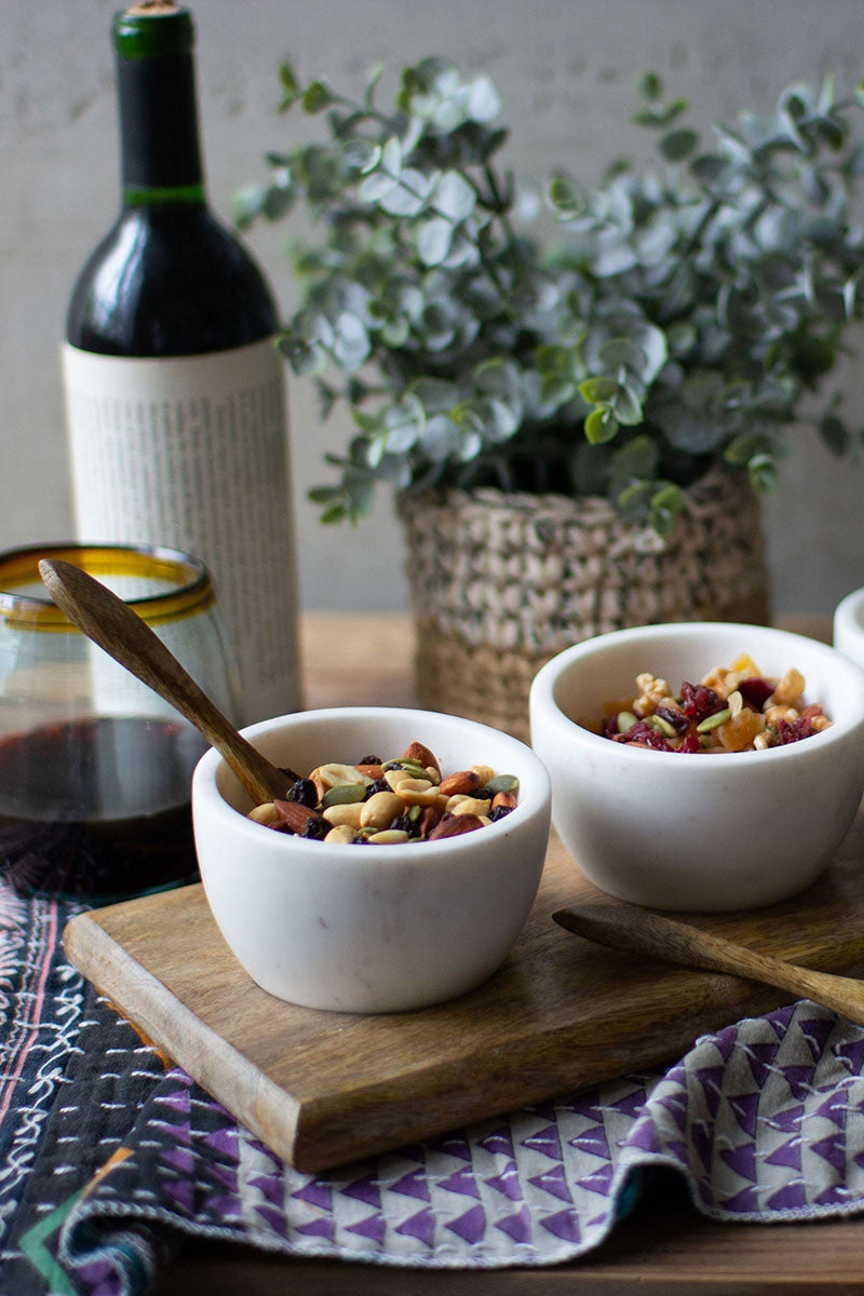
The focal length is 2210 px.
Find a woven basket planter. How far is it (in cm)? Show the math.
Pixel: (563, 583)
Endpoints: (415, 617), (761, 537)
Span in pixels = √((761 - 415)² + (617 - 537)²) = 355 px
Real span ≈ 12.6 cm
Depth = focal length × real span / span in pixels = 2210 × 12.6 / 355 = 78.4 cm
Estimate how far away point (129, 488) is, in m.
0.780
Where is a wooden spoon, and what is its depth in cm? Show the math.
Pixel: (156, 670)
Endpoints: (41, 558), (285, 795)
Span in pixels = √((285 - 41)² + (795 - 558)²) = 340 px
Real span ≈ 9.6 cm
Depth = focal length × real span / span in pixels = 2210 × 9.6 / 340 = 62.4 cm
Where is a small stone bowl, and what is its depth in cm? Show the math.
Pixel: (370, 887)
Endpoints: (202, 879), (544, 858)
Span in pixels = √((544 - 202)² + (879 - 858)²) = 343 px
Real span ≈ 9.0 cm
Depth = focal length × real span / span in pixels = 2210 × 9.0 / 343 = 58.0 cm
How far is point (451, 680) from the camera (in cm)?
82.2
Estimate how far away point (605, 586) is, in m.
0.774
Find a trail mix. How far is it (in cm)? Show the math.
Pixel: (389, 799)
Endpoints: (248, 812), (518, 790)
Span in pixels = √((518 - 248)² + (812 - 790)²) = 271 px
Real span ≈ 7.4 cm
Depth = focal length × real span / span in pixels = 2210 × 7.4 / 271 = 60.3 cm
